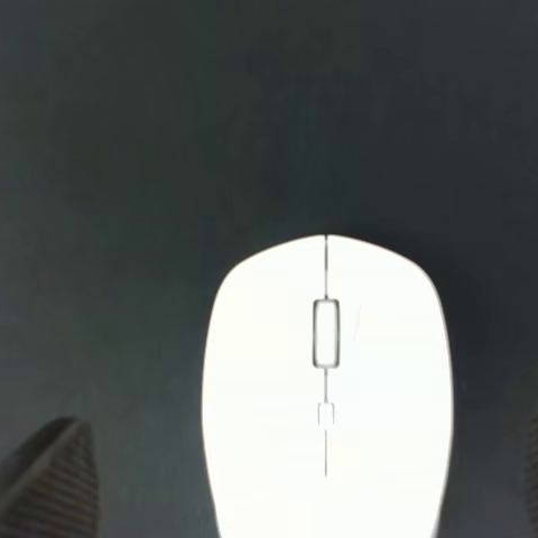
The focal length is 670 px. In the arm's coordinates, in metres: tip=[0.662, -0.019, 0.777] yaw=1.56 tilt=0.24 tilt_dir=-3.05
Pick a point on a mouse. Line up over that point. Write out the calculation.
Mouse: at (327, 382)
Spot straight below the gripper: (309, 381)
Gap right in the picture: about 0.005 m
Gap up in the picture: about 0.000 m
Picture right, in the arm's axes = (cos(yaw), sin(yaw)) = (cos(1.56), sin(1.56)) = (0.011, 1.000)
Picture up, in the arm's axes = (-sin(yaw), cos(yaw)) = (-1.000, 0.011)
Move = gap right * picture right + gap up * picture up = 0.005 * (0.011, 1.000) + 0.000 * (-1.000, 0.011) = (0.000, 0.005) m
Goal = tip + move = (0.662, -0.019) + (0.000, 0.005) = (0.662, -0.014) m
Distance to move = sqrt(0.000^2 + 0.005^2) = 0.005 m
Lined up before the move (within 0.02 m)? 0.005 < 0.02, so yes
